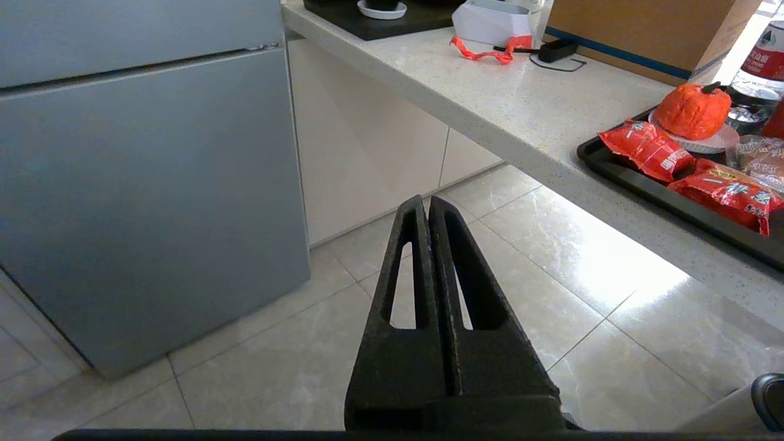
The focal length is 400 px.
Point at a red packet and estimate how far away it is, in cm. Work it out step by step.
Location: (648, 150)
Opposite edges: (616, 127), (681, 170)
Size in pixels = √((681 − 616)² + (170 − 127)²) = 78 px
Actual size ≈ 7.9 cm
Depth = focal length × actual size / size in pixels = 400 × 7.9 / 78 = 40.5 cm
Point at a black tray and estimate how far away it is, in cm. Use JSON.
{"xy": [642, 180], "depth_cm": 38.5}
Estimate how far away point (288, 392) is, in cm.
102.6
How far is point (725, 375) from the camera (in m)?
1.126
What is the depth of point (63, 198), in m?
0.727
